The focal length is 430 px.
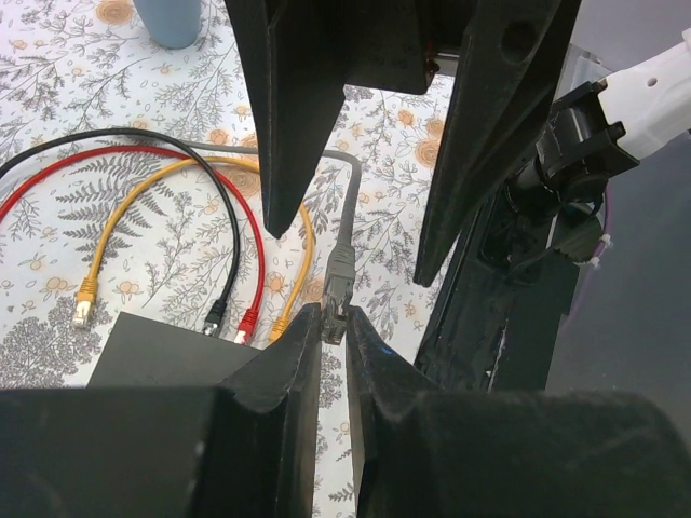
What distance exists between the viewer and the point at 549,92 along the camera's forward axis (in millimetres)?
139

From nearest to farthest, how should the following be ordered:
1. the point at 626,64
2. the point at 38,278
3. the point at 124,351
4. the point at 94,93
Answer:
1. the point at 124,351
2. the point at 38,278
3. the point at 94,93
4. the point at 626,64

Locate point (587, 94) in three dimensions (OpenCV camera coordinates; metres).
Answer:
(0.216, -0.145, 0.360)

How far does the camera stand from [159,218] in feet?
1.337

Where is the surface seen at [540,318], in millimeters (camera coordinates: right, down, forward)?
(213, 59, 442)

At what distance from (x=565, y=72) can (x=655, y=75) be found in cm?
30.3

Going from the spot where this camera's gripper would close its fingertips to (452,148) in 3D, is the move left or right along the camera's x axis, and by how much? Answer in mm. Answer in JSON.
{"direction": "right", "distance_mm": 35}

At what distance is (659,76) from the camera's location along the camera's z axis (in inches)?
12.65

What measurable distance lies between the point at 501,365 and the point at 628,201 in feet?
0.956

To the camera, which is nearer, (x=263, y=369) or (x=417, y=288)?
(x=263, y=369)

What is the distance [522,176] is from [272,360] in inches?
17.03

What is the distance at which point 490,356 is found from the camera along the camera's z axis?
419 mm

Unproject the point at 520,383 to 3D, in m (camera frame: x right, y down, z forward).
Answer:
(0.180, 0.118, 0.413)

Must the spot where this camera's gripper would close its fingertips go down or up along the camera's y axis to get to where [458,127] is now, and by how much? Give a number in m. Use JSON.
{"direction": "up", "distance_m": 0.057}

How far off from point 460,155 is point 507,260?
1.184 ft

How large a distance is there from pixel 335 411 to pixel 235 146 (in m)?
0.288

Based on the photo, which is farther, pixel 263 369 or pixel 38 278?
pixel 38 278

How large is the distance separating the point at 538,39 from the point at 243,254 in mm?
341

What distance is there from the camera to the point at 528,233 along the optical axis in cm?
46.5

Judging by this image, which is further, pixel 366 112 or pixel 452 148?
pixel 366 112

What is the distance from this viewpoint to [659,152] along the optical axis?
566 millimetres

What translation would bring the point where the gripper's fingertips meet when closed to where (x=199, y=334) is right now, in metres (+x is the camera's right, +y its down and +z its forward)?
(-0.114, 0.042, 0.205)

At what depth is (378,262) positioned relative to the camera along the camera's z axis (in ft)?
1.421

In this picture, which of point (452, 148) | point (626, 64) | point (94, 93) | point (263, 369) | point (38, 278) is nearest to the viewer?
point (263, 369)

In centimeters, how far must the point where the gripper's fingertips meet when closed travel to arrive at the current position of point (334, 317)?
1.6

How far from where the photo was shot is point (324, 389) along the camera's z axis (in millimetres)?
379

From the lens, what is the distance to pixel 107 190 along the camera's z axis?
40.9 cm
